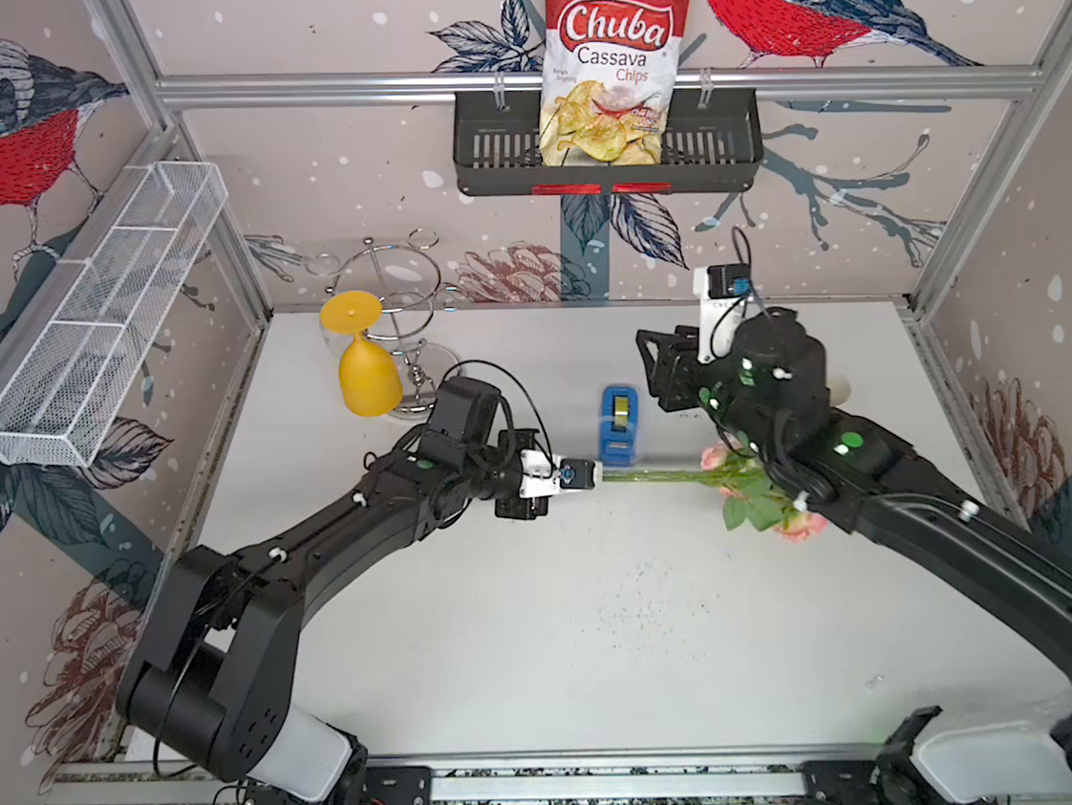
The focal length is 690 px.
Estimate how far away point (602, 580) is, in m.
0.91
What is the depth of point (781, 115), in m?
1.01
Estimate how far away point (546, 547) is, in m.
0.94
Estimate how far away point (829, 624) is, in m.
0.87
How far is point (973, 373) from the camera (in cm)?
113.5
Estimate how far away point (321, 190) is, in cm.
110.3
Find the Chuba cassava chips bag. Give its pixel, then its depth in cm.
(610, 34), 84.4 cm
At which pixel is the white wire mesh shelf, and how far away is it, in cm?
(56, 409), 70.7 cm
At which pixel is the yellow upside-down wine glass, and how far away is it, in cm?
(370, 380), 93.9 cm
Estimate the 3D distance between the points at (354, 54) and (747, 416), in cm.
71.5
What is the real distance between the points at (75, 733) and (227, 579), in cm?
53.4
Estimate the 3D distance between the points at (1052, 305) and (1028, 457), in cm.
22.6
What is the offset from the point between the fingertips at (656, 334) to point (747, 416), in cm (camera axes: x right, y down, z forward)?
5.6, 7.8, -15.4
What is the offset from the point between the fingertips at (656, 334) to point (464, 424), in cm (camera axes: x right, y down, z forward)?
-20.0, 9.3, -6.4
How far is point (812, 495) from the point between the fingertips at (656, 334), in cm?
26.9
